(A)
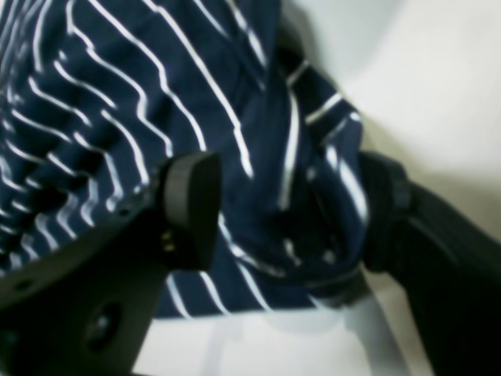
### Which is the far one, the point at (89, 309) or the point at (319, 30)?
The point at (319, 30)

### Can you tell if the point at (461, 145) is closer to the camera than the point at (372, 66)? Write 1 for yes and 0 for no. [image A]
1

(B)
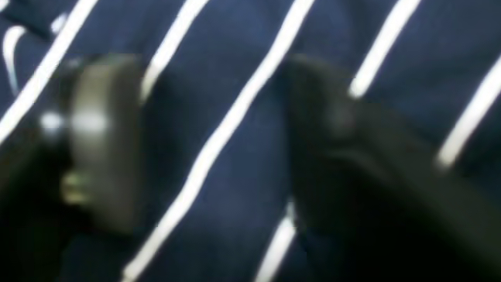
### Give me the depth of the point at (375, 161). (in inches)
~2.9 in

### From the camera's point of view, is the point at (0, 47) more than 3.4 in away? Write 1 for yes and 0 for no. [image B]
1

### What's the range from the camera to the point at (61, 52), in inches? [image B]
~4.5 in

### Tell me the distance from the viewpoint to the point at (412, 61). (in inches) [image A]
~6.0 in

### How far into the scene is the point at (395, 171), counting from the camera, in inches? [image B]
~2.8 in

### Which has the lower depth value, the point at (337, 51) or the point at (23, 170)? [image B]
The point at (23, 170)

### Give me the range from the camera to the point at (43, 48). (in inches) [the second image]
~4.6 in

